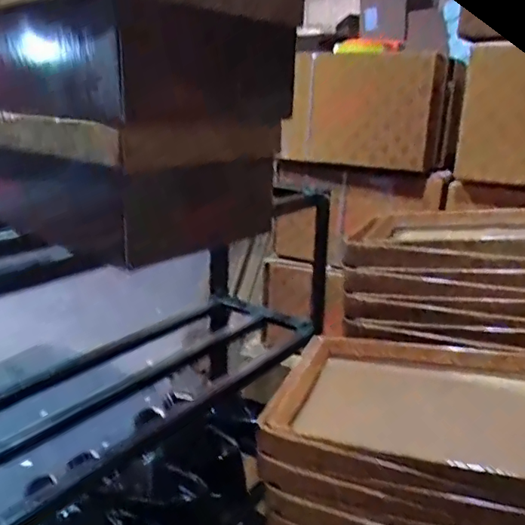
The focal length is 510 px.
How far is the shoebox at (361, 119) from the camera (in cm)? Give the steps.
Edge pixels: (282, 121), (459, 121)
True size: about 32.1 cm
Apparent size = 459 - 282 = 177 px
Depth = focal length * true size / apparent size = 510 * 32.1 / 177 = 92.5 cm
